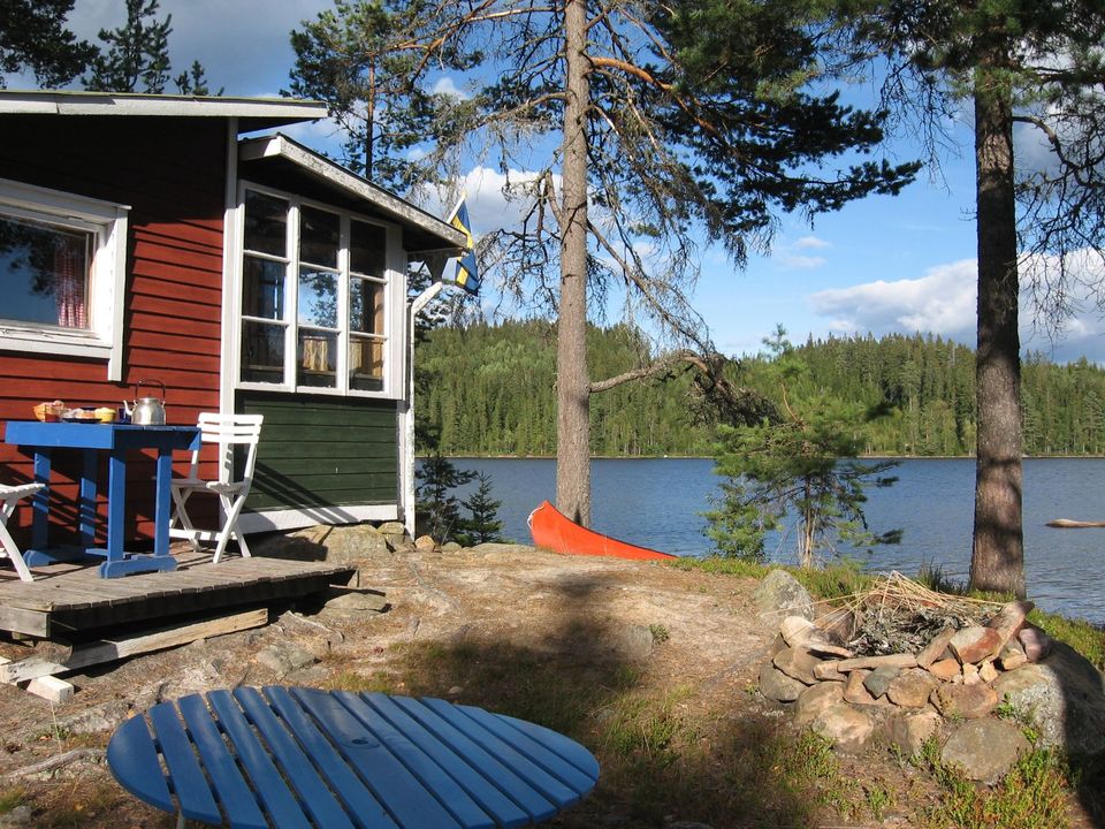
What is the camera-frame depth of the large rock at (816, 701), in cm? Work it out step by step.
Edges: (794, 719), (844, 684)
Physical size across the view ≈ 34.2 cm
Size in the image = √((844 - 794)² + (719 - 684)²) = 61 px
Focal length ≈ 930 px
Distance from the camera = focal length · physical size / size in the image = 930 · 34.2 / 61 = 521.4 cm
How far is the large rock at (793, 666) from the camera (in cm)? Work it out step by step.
Edges: (773, 658), (817, 681)
Physical size across the view ≈ 29.8 cm
Size in the image = √((817 - 773)² + (681 - 658)²) = 50 px
Distance from the camera = focal length · physical size / size in the image = 930 · 29.8 / 50 = 554.3 cm
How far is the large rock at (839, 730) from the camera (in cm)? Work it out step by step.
Edges: (810, 727), (876, 727)
Physical size across the view ≈ 35.0 cm
Size in the image = 876 - 810 = 66 px
Distance from the camera = focal length · physical size / size in the image = 930 · 35.0 / 66 = 493.2 cm
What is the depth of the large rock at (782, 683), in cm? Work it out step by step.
Edges: (759, 673), (799, 697)
Physical size across the view ≈ 27.6 cm
Size in the image = √((799 - 759)² + (697 - 673)²) = 47 px
Distance from the camera = focal length · physical size / size in the image = 930 · 27.6 / 47 = 546.1 cm
